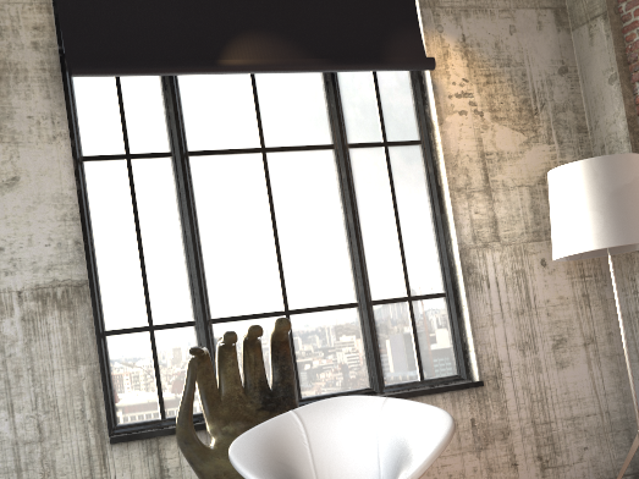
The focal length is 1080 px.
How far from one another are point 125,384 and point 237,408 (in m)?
0.75

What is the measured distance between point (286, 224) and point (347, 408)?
1.78m

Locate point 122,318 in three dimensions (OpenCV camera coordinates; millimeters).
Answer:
(-1148, 459, 6250)

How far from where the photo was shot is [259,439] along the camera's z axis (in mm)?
5131

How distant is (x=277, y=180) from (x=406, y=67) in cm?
114

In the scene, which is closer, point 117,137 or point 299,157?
point 117,137

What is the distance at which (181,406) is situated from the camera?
5.61m

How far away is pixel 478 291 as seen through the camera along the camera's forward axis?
23.8 feet

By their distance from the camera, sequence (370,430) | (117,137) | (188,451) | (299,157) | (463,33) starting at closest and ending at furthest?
(370,430) → (188,451) → (117,137) → (299,157) → (463,33)

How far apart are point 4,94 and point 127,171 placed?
838 millimetres

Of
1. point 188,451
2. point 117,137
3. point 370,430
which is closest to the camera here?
point 370,430

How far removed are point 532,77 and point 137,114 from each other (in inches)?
114

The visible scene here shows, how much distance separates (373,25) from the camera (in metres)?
7.22

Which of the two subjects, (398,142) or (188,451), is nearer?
(188,451)

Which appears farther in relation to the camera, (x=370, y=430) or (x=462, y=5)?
(x=462, y=5)

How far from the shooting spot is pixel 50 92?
619 cm

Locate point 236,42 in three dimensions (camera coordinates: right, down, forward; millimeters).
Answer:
(-517, -1219, 6754)

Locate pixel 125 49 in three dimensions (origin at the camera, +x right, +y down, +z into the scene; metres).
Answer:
(-1.15, -1.13, 6.43)

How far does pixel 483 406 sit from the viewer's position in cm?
710

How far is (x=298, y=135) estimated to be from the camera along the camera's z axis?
698cm

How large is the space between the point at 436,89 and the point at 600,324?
1987mm

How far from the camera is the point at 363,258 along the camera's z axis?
701 centimetres

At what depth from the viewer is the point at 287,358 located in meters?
6.00
